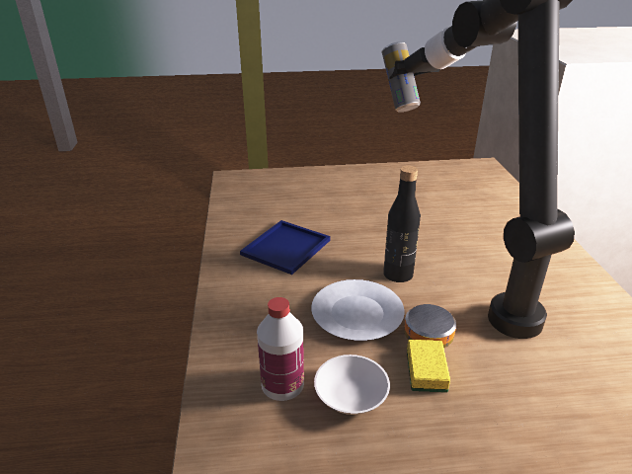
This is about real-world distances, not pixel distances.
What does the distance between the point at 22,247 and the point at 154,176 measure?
2.928 feet

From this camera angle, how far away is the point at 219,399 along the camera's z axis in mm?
780

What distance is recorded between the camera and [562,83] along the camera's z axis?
58.76 inches

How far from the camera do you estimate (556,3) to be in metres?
0.71

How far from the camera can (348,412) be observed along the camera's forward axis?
725mm

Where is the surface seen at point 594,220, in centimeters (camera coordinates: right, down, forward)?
(95.3, -5.6, 176.9)

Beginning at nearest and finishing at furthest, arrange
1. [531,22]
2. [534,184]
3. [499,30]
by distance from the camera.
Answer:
1. [531,22]
2. [534,184]
3. [499,30]

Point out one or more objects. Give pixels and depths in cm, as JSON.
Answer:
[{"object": "can", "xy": [402, 81], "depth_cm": 106.1}, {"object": "plate", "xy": [357, 309], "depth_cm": 94.7}]

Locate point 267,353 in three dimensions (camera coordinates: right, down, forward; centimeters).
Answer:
(-6.9, 16.4, 73.0)

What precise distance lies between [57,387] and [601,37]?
7.248ft

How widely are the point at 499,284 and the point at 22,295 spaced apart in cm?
198.1

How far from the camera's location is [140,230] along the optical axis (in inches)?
103.11

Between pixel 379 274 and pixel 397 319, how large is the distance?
15.3 cm

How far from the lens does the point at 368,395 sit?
78.0 centimetres

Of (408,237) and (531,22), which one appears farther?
(408,237)

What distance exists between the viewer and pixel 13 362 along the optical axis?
185.7 centimetres

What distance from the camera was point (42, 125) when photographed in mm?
3887

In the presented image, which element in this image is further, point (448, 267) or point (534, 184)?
point (448, 267)
